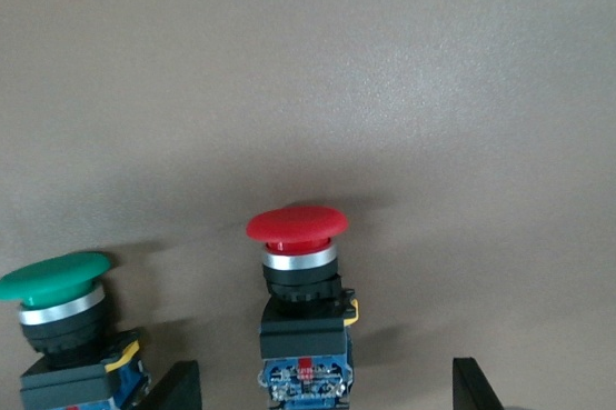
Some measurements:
the red button fingertip range:
0.054m.
